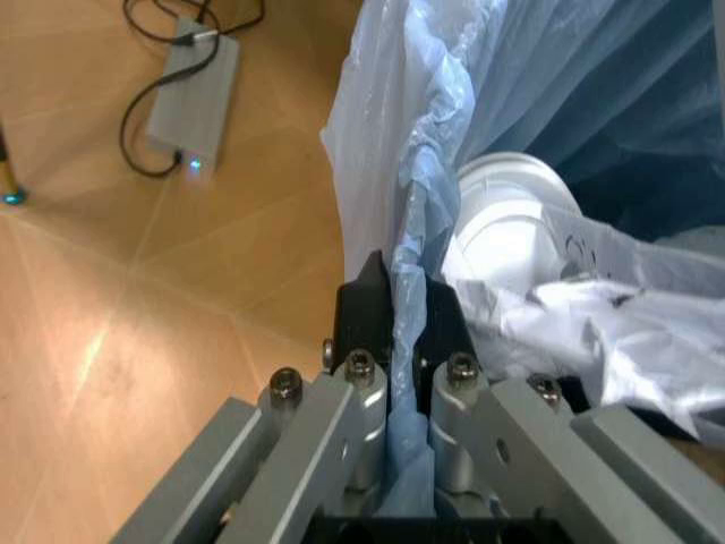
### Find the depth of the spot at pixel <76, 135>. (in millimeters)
680

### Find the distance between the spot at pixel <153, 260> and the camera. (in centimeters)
69.4

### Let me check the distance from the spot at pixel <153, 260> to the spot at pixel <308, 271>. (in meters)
0.304

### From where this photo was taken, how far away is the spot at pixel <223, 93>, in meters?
0.776

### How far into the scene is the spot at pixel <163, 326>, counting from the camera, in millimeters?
678

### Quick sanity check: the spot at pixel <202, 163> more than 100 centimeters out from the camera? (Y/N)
N

